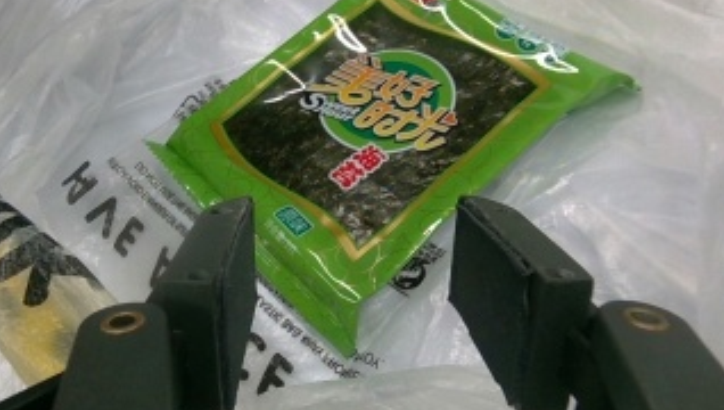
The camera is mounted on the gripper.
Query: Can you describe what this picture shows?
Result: A gripper's two black fingers reach toward a shiny green packet of seaweed resting on crumpled, translucent plastic.
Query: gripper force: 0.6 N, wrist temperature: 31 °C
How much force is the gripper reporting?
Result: 0.6 N
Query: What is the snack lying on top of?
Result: Clear and whitish plastic bags
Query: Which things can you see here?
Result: A green seaweed snack packet, crumpled clear plastic with black printing, and two dark gripper fingers.
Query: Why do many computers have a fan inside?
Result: The fan moves air over the hot parts to keep them from overheating.
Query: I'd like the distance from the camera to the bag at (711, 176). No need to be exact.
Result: 17 cm
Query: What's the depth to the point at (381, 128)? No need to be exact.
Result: 18 cm
